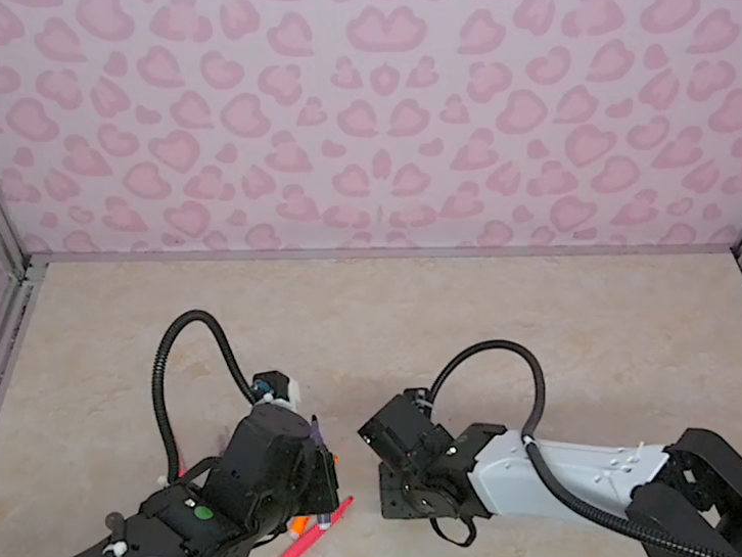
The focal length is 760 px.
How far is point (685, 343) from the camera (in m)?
1.13
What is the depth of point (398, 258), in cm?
123.5
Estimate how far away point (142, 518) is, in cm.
59.4
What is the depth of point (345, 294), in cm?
118.6
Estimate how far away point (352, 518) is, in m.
0.95
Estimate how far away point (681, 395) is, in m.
1.07
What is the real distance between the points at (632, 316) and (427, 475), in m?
0.58
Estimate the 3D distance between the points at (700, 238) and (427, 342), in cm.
50.8
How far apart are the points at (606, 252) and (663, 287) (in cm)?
10.9
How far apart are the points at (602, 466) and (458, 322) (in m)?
0.59
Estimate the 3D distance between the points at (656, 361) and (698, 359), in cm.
6.0
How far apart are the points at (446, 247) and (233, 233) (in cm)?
34.8
